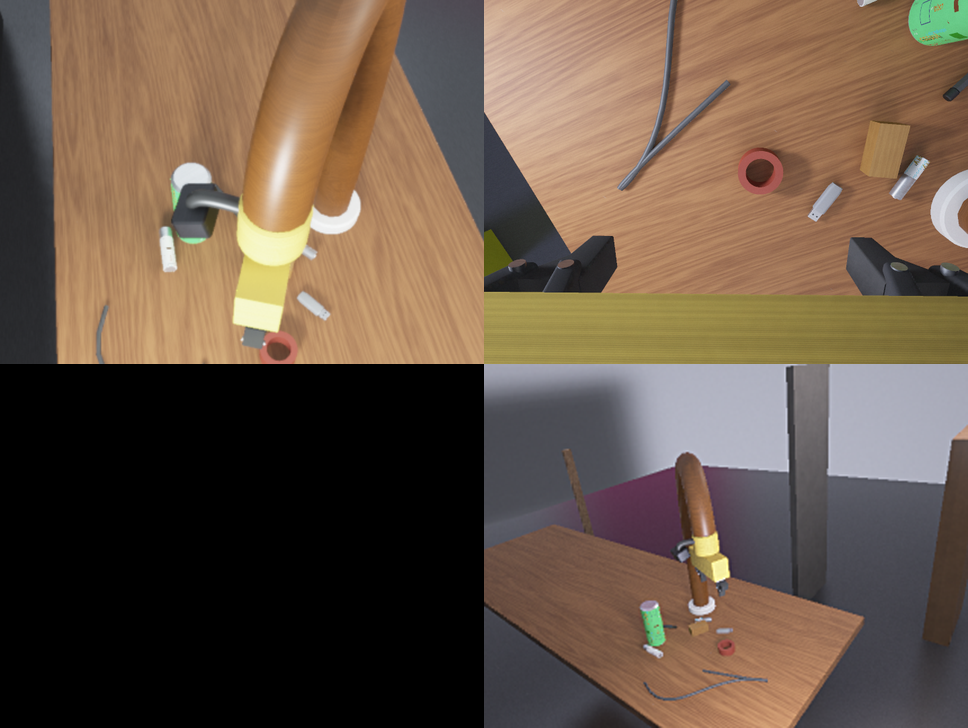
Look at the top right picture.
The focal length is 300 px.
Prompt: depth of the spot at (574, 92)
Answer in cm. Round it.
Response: 33 centimetres.

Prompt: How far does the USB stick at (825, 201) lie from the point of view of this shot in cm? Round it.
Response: 34 centimetres.

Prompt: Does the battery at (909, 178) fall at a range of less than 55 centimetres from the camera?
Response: Yes.

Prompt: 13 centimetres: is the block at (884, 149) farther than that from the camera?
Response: Yes.

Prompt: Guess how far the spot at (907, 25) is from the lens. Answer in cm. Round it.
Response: 29 centimetres.

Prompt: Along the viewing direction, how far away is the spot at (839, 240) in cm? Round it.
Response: 37 centimetres.

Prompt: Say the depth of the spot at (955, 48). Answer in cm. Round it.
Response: 30 centimetres.

